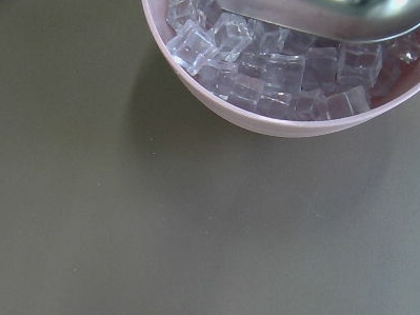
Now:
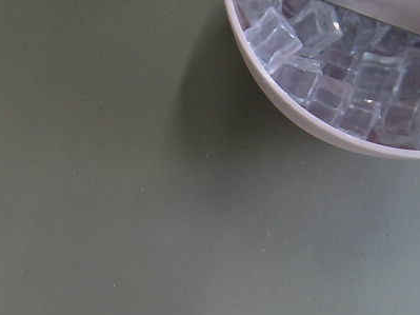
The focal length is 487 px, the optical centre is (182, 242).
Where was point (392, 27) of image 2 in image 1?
[291, 31]
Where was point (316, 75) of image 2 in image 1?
[232, 73]
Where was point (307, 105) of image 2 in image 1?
[226, 98]
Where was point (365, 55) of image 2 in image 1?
[273, 55]
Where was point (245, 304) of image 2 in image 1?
[191, 281]
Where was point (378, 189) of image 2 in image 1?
[305, 175]
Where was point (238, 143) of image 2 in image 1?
[181, 142]
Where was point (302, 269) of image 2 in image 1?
[241, 247]
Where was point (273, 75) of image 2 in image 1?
[196, 76]
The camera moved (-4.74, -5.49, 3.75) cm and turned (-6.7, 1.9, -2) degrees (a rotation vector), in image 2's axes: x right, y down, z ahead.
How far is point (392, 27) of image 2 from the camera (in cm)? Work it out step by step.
Match in image 1: (291, 31)
Lens distortion: small
Without the rotation = (291, 31) rotated by (6.7, -1.9, 2) degrees = (289, -35)
Disparity in x = 289 - 392 = -103 px
Pixels from centre = 289 - 182 = 107 px
Depth = (focal length * move right - pixels from centre * move ahead) / disparity = (487 * (-4.74) - 107 * 3.75) / (-103) = (-2308.38 - 401.25) / (-103) = -2709.63 / (-103) = 26.3 cm
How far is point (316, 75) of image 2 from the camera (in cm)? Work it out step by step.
Match in image 1: (232, 73)
Lens distortion: small
Without the rotation = (232, 73) rotated by (6.7, -1.9, 2) degrees = (225, 9)
Disparity in x = 225 - 316 = -91 px
Pixels from centre = 225 - 182 = 43 px
Depth = (focal length * move right - pixels from centre * move ahead) / disparity = (487 * (-4.74) - 43 * 3.75) / (-91) = (-2308.38 - 161.25) / (-91) = -2469.63 / (-91) = 27.1 cm
